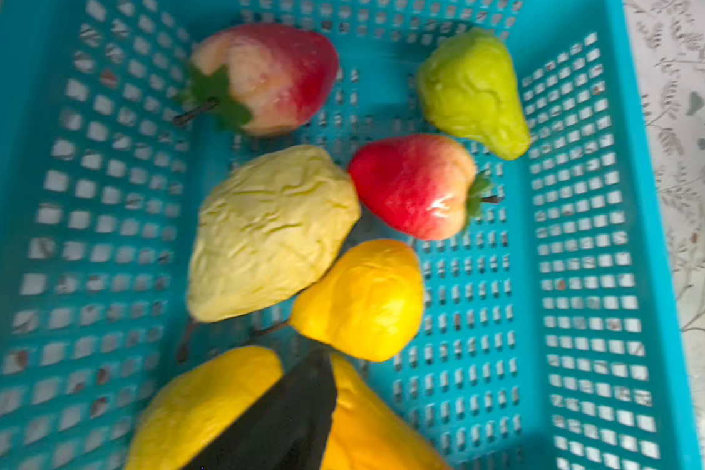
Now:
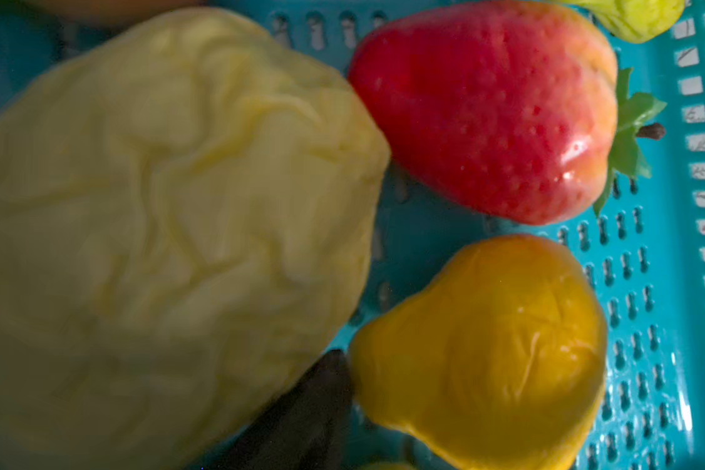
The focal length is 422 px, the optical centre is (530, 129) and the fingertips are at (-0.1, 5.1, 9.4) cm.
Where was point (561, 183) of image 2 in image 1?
[432, 215]
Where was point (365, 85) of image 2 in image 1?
[354, 168]
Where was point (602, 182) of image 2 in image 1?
[461, 220]
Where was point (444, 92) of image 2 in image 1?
[385, 172]
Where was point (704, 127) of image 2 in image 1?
[541, 207]
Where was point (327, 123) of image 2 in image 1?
[338, 192]
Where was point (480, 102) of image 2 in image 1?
[400, 176]
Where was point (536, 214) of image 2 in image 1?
[423, 229]
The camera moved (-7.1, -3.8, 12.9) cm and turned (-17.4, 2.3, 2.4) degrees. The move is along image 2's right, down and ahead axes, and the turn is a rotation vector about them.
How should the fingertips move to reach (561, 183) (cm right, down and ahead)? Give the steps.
Match in image 1: (432, 215)
Lens distortion: small
With the camera's turn undone = (432, 215) rotated by (17.4, -2.3, -2.4) degrees = (417, 90)
Shift in x = 417 - 561 = -144 px
Pixels from centre = 417 - 530 = -113 px
Depth = (focal length * move right - pixels from centre * move ahead) / shift = (422 * (-7.1) - (-113) * 12.9) / (-144) = (-2996.2 - (-1457.7)) / (-144) = -1538.5 / (-144) = 10.7 cm
Right of the camera = (x - centre x) * depth / focal length = (561 - 530) * 10.7 / 422 = 0.8 cm
Down from the camera = (y - centre y) * depth / focal length = (183 - 129) * 10.7 / 422 = 1.4 cm
From the fingertips = (right, down, depth) - fingertips = (0.8, 1.4, 10.7) - (-0.1, 5.1, 9.4) = (0.9, -3.7, 1.3) cm
Is that point where the fingertips would close? no
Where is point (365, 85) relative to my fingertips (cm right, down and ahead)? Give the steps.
Match in image 1: (354, 168)
Lens distortion: small, but non-square pixels can throw off triangulation
Depth: about 10.7 cm
Right of the camera = (x - centre x) * depth / focal length = (365 - 530) * 10.7 / 422 = -4.2 cm
Down from the camera = (y - centre y) * depth / focal length = (85 - 129) * 10.7 / 422 = -1.1 cm
From the fingertips = (right, down, depth) - fingertips = (-4.2, -1.1, 10.7) - (-0.1, 5.1, 9.4) = (-4.1, -6.2, 1.3) cm
Is that point where the fingertips would close? no
